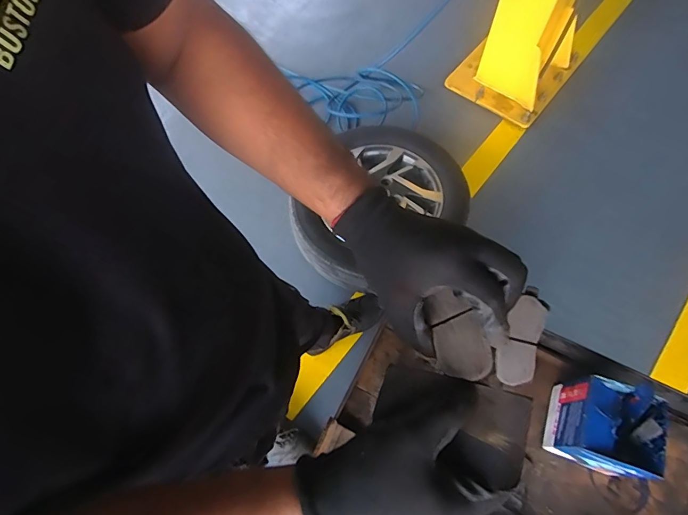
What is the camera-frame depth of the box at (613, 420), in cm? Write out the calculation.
Opposite edges: (544, 429), (668, 429)
Real size across the view ≈ 13.1 cm
Size in pixels = 668 − 544 = 124 px
Focal length ≈ 420 px
Distance from the camera = focal length × real size ÷ size in pixels = 420 × 13.1 ÷ 124 = 44.4 cm
